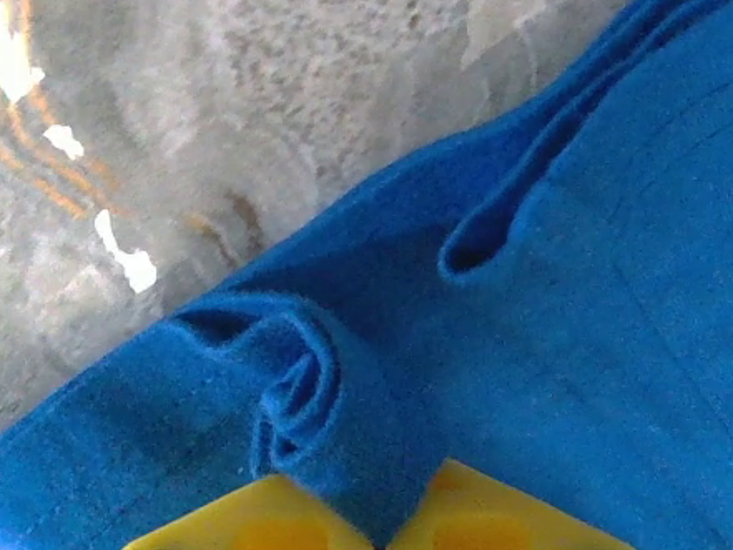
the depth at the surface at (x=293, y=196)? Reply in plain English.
The distance between the camera and the surface at (x=293, y=196) comes out to 0.085 m.

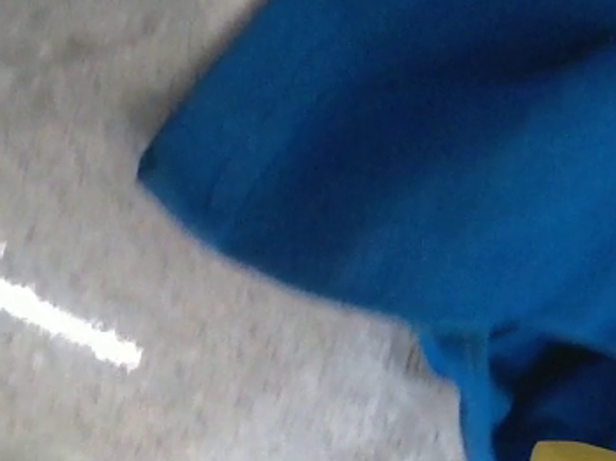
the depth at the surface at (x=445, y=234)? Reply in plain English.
The distance between the camera and the surface at (x=445, y=234) comes out to 0.117 m.

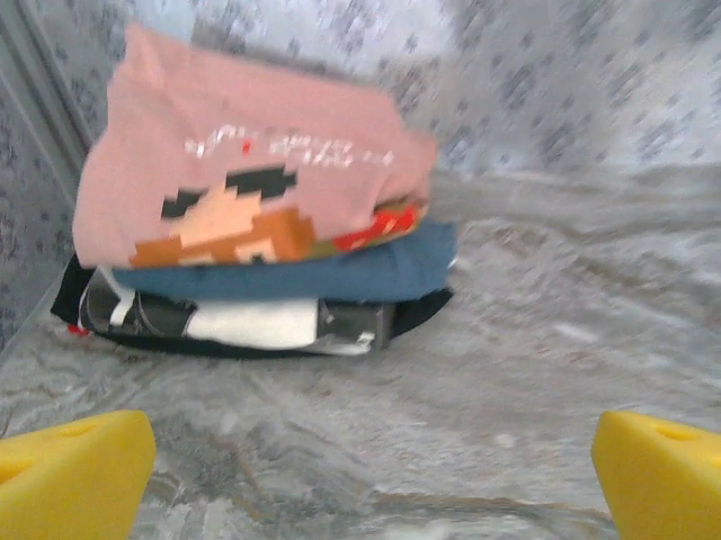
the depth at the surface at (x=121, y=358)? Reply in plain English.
The distance between the camera and the surface at (x=121, y=358) comes out to 0.330 m.

